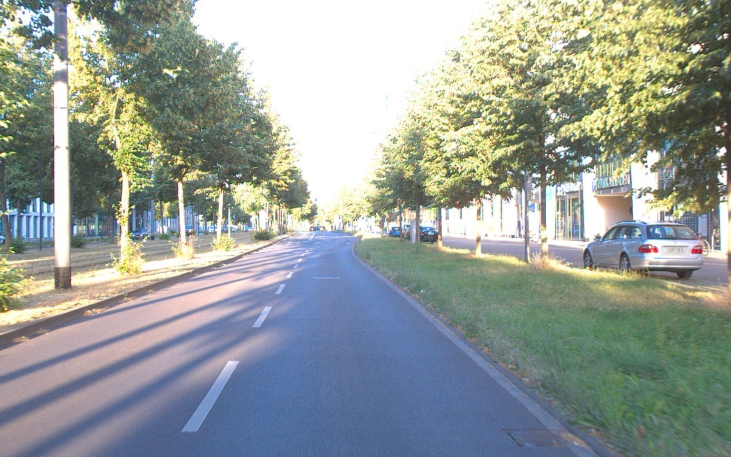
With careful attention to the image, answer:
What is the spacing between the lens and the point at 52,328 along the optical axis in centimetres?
1131

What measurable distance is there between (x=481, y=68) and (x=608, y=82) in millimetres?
9793

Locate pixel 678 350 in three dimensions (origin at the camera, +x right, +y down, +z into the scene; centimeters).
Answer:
(361, 134, 897)

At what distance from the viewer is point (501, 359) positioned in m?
9.11

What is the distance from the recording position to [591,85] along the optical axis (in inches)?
458

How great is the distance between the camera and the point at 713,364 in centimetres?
772

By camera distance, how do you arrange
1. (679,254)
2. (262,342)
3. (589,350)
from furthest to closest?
(679,254)
(262,342)
(589,350)

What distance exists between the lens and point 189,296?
17727mm

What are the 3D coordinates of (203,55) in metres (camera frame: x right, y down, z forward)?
(-4.69, -4.74, 21.95)

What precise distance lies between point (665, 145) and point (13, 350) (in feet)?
34.1

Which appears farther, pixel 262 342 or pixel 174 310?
pixel 174 310

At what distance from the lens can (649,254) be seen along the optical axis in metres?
19.6

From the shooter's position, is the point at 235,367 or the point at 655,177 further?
the point at 655,177

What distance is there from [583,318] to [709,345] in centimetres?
329

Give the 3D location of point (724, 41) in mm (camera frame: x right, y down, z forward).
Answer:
(5572, -2771, 12078)

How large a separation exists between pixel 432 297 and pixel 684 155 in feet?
18.1

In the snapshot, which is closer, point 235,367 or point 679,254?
point 235,367

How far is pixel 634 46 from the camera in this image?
1118 cm

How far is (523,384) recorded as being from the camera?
789 centimetres

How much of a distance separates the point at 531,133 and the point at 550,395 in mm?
15338

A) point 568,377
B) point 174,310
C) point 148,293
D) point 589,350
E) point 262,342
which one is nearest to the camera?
point 568,377

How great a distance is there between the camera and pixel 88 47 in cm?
2184

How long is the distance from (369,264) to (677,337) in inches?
943
